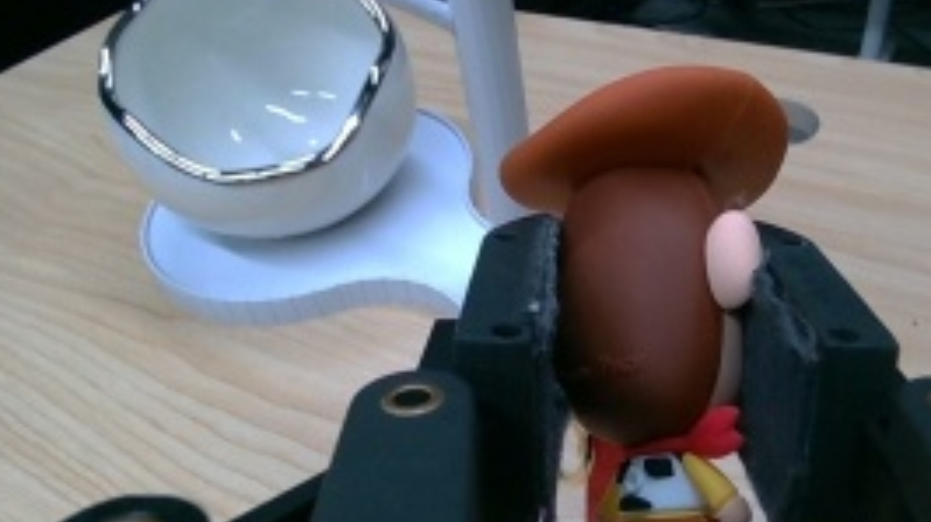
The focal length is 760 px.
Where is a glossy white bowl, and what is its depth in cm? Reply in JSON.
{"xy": [253, 75], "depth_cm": 38.3}
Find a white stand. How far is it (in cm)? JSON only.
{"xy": [393, 257], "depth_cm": 34.4}
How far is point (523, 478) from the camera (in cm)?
7.7
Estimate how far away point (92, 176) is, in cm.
44.5
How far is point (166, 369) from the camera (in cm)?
32.3
